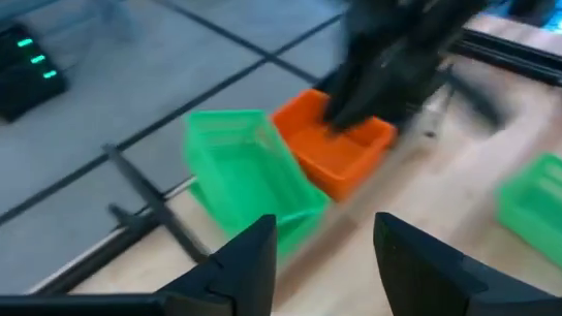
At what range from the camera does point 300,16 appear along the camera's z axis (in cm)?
293.3

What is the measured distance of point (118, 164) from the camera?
0.368m

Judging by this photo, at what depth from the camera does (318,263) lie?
44.4cm

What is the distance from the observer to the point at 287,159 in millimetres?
419

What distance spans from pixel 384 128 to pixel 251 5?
3.123 meters

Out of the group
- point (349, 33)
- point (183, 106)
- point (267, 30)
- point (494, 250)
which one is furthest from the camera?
point (267, 30)

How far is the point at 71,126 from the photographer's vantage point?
2.296m

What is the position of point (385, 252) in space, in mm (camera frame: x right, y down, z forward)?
(30, 27, 92)

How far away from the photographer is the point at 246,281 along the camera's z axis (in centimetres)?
6.6

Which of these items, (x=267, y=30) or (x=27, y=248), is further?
(x=267, y=30)

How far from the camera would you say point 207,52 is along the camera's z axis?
2721 mm

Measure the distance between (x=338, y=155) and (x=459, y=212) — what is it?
19.1 centimetres

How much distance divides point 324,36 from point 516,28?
6.652ft

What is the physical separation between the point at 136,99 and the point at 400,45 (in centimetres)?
244.8

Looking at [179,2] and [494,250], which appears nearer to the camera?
[494,250]

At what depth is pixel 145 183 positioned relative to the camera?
0.340m

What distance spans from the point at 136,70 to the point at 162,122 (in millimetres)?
759

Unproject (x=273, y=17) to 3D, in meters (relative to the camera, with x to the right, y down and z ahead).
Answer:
(-0.065, -1.235, 2.982)

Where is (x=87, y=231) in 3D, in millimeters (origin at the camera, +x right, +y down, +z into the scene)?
(-960, 368, 1671)

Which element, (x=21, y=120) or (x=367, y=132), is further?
(x=21, y=120)

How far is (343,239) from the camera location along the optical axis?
1.524 ft

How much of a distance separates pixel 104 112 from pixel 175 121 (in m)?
0.573

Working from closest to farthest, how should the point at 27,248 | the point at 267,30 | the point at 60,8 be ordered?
the point at 27,248 → the point at 267,30 → the point at 60,8
